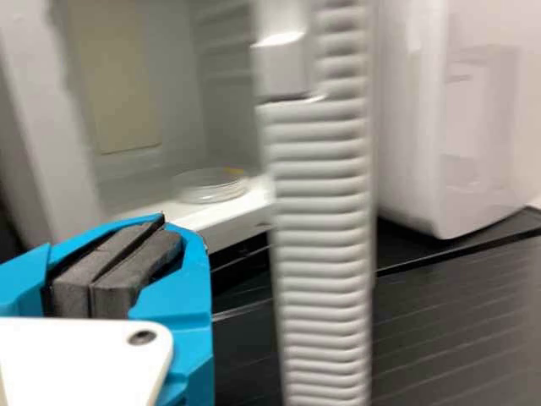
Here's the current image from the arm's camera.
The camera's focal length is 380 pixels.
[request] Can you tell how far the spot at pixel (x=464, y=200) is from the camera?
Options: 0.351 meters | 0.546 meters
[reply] 0.351 meters
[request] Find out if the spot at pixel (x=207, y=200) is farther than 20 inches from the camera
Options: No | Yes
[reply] No
